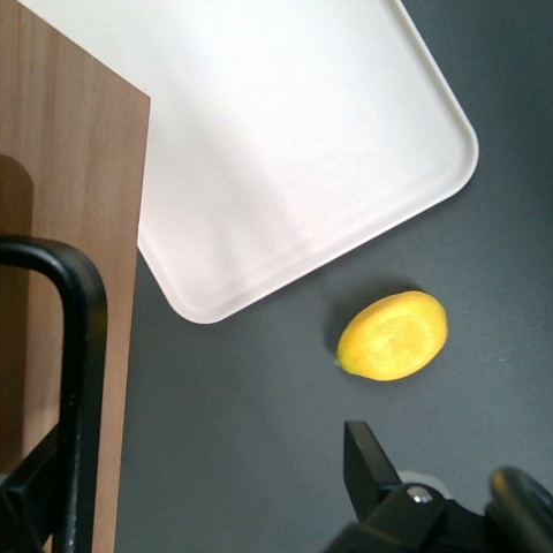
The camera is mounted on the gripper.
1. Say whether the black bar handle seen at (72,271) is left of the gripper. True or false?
true
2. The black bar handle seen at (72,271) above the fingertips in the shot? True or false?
true
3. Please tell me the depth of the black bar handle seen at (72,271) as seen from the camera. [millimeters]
around 119 mm
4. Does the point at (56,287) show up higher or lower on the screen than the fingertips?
higher
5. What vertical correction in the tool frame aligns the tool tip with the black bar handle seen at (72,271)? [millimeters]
up: 59 mm
